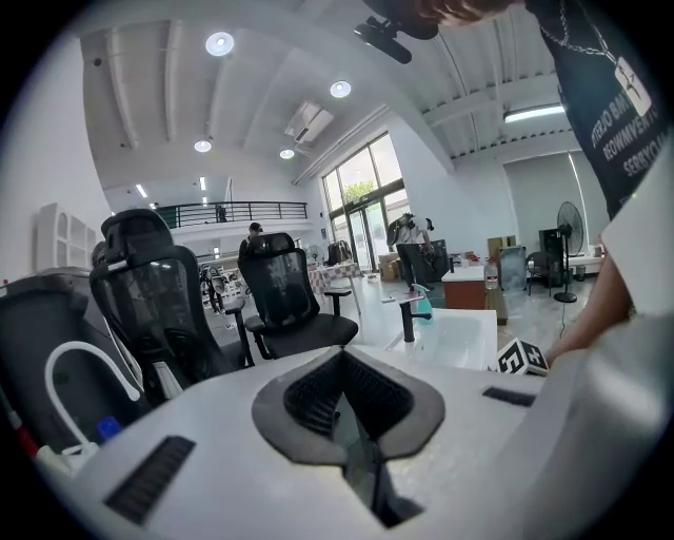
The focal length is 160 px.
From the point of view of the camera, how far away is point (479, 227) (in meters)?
2.859

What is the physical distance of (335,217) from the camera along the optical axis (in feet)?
20.253

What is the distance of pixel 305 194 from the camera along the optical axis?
6.741 m

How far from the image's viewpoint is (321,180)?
612.8 cm

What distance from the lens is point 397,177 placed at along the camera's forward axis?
13.920ft

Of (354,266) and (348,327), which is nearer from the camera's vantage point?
(348,327)

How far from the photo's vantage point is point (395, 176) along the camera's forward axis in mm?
4288

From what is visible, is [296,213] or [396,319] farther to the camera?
[296,213]

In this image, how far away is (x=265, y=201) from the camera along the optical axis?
5.863 metres

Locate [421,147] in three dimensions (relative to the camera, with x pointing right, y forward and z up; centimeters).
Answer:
(216.1, 325.5, 315.2)

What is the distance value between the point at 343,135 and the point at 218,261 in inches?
247.59

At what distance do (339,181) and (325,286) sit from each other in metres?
5.283

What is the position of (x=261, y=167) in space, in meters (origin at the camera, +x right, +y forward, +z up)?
(-3.235, 5.685, 4.291)

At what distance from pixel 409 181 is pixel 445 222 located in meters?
1.458

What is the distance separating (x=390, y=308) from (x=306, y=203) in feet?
20.074

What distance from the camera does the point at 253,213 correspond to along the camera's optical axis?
565.3 centimetres

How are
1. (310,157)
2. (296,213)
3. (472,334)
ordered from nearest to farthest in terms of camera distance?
(472,334)
(310,157)
(296,213)

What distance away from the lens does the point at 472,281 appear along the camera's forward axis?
4.134 ft

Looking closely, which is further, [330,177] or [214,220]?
[330,177]

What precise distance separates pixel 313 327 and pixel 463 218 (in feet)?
13.265

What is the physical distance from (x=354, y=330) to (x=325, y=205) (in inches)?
241.55

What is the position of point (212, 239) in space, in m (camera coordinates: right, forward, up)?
(-4.727, 5.015, 1.077)

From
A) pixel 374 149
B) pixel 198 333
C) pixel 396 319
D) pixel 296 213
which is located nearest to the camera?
pixel 198 333
